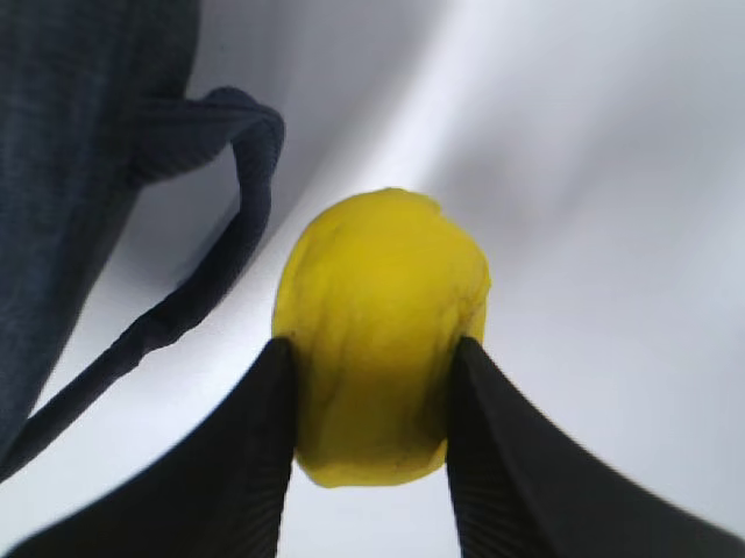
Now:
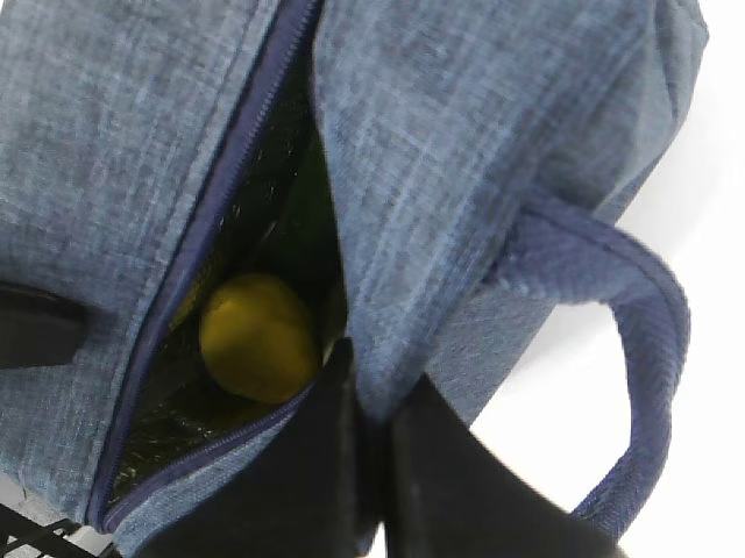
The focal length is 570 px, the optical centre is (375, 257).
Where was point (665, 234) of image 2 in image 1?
out of view
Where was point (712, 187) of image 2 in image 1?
out of view
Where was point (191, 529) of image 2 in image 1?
on the gripper
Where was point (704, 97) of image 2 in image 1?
out of view
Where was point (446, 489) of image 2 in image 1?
on the gripper
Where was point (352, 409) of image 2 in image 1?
on the gripper
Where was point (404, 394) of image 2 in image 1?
on the gripper
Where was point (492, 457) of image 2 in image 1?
on the gripper
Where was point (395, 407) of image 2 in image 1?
on the gripper
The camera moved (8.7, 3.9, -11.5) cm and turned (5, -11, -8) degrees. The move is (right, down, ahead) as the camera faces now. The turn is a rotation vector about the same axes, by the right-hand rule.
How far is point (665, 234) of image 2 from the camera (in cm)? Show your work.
Match in image 1: out of view, so can't triangulate
Estimated depth: about 26.2 cm
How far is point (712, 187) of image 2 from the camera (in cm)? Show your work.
Match in image 1: out of view, so can't triangulate
Estimated depth: about 25.3 cm
